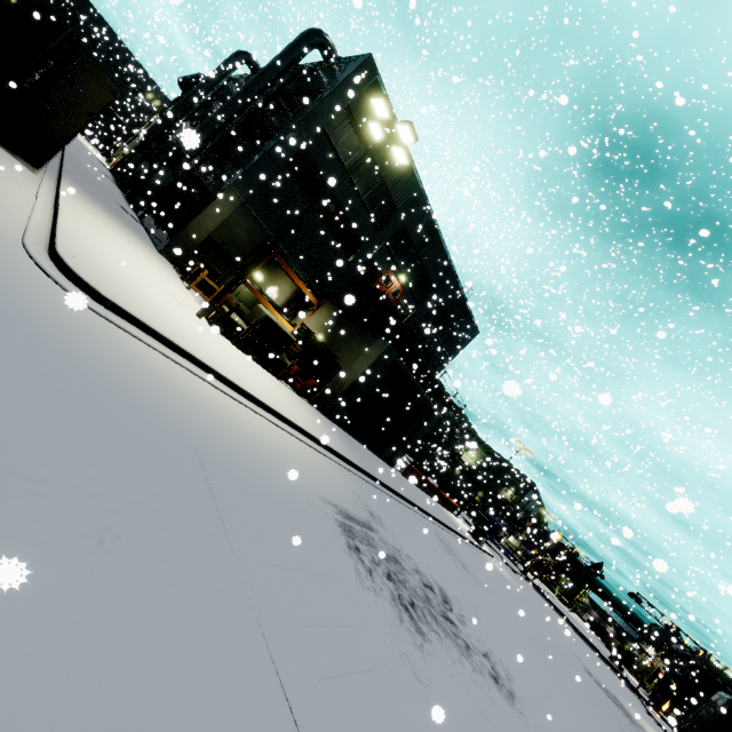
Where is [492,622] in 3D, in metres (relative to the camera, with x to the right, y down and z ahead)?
(4.37, 8.88, 12.66)

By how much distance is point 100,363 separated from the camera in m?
5.44

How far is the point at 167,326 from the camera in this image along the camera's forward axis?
28.9ft

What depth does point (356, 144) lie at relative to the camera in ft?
69.5

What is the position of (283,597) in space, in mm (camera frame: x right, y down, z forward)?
(-1002, 2798, 4422)

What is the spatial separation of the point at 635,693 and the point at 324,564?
193ft

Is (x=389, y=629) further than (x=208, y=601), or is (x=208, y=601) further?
(x=389, y=629)

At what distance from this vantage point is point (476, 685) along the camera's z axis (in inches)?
278

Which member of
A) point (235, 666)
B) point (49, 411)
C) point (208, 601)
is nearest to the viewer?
point (235, 666)

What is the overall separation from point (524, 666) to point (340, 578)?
9.48 metres

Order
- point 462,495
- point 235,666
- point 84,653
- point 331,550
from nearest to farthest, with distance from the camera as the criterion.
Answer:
point 84,653 < point 235,666 < point 331,550 < point 462,495

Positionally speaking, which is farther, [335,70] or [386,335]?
[386,335]

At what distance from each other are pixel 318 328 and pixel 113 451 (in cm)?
1863

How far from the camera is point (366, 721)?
12.7ft

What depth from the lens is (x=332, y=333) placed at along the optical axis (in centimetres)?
2164

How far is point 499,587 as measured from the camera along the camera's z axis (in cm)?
2195

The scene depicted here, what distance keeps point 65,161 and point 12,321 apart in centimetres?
1858

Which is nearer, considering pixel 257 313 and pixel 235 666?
pixel 235 666

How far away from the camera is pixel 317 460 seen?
37.0 ft

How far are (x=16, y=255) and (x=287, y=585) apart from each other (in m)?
6.87

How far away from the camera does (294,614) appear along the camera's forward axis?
4.36 metres

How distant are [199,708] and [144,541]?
1457 millimetres

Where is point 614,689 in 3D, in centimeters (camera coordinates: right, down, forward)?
(1940, 2520, 2855)
